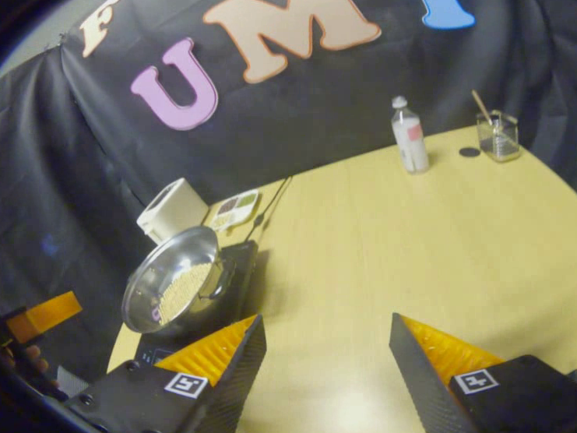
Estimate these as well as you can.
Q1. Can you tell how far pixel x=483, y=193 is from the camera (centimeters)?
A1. 35.9 cm

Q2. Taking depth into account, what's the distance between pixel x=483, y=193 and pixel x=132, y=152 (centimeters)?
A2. 103.3 cm

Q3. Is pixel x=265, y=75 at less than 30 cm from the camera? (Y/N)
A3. N

